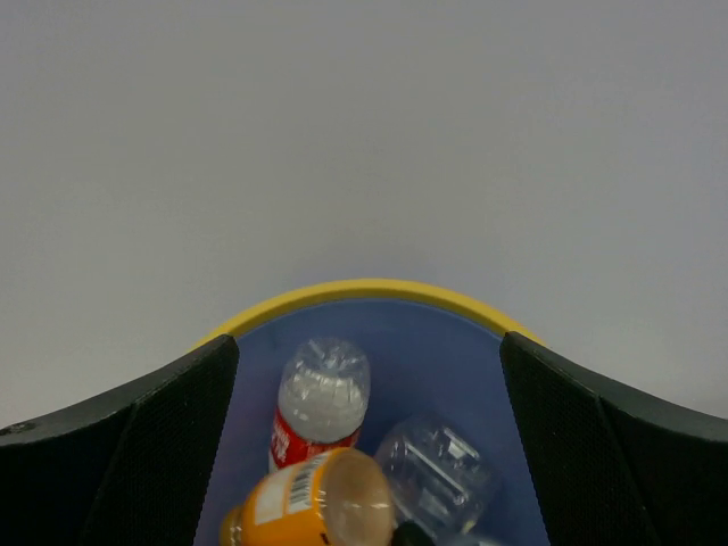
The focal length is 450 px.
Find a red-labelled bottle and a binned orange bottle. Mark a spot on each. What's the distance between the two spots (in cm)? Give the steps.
Red-labelled bottle: pixel (319, 413), depth ≈ 28.0 cm
Binned orange bottle: pixel (305, 502), depth ≈ 21.3 cm
Offset across the image ≈ 2.3 cm
Depth offset = 28.0 - 21.3 = 6.7 cm
Distance = sqrt(offset across the image^2 + depth offset^2) = sqrt(2.3^2 + 6.7^2) = 7.1 cm
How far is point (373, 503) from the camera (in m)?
0.236
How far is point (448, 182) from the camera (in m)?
0.303
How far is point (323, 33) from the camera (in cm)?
24.0
